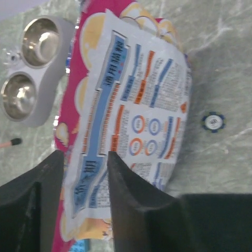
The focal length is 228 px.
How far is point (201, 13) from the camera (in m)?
0.44
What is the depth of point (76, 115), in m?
0.24
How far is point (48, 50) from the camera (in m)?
0.61
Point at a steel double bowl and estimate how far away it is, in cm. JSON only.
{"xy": [29, 73], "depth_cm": 58.9}
